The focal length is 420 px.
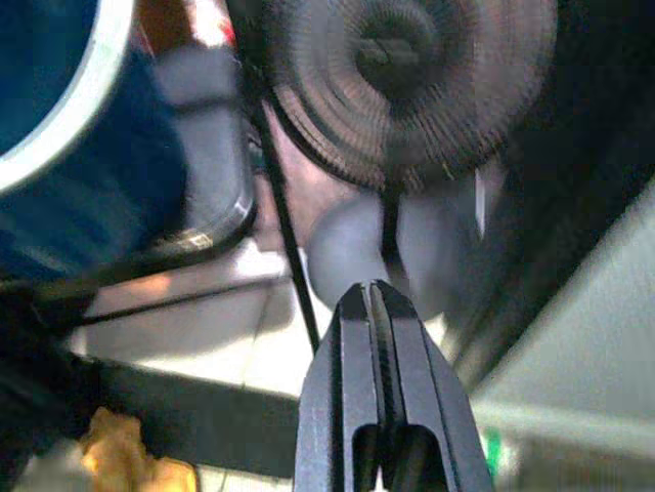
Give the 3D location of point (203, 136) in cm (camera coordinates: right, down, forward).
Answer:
(-15.5, -12.7, 51.2)

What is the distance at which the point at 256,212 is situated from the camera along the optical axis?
46.1 cm

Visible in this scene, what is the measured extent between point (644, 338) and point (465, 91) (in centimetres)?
30.7

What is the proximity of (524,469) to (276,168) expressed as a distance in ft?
1.809

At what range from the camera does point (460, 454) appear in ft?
0.214

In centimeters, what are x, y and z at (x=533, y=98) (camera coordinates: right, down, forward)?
(22.6, -15.4, 45.3)

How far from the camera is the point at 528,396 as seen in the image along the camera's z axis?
0.489 m

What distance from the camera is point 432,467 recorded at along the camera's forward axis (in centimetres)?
6.7

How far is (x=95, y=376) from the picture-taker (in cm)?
76.9

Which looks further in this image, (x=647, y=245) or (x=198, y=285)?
(x=198, y=285)

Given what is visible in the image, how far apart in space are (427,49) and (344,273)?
0.453 metres

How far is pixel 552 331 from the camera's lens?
36.6cm

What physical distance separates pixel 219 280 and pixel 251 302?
9.1 centimetres

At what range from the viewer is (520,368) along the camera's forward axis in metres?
0.435

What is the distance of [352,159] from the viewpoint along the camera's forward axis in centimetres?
54.1

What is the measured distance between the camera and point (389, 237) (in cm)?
77.4

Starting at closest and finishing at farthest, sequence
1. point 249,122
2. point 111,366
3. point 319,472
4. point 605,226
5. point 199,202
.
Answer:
point 319,472, point 605,226, point 199,202, point 249,122, point 111,366

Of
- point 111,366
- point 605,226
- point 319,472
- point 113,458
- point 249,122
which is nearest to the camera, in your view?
point 319,472

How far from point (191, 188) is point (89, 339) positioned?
53.5cm

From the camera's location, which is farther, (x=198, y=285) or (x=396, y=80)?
(x=198, y=285)

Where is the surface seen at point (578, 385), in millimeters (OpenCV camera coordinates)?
(271, 158, 445)

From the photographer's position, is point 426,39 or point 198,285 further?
point 198,285

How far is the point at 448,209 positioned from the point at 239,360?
52.2 cm
